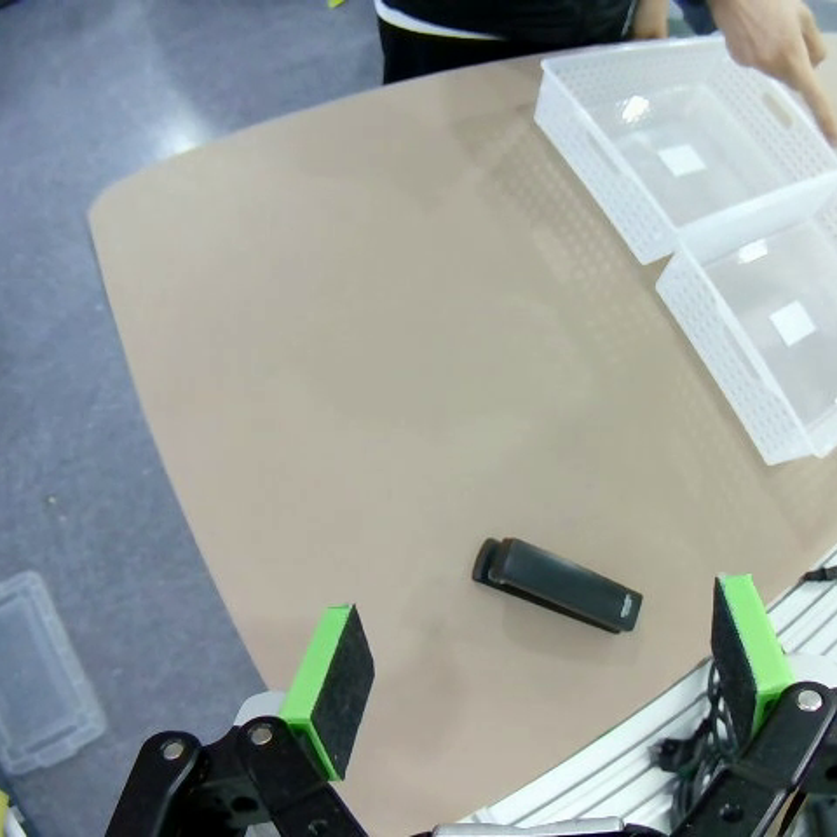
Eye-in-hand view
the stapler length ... 4.9 in
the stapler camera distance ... 16.2 in
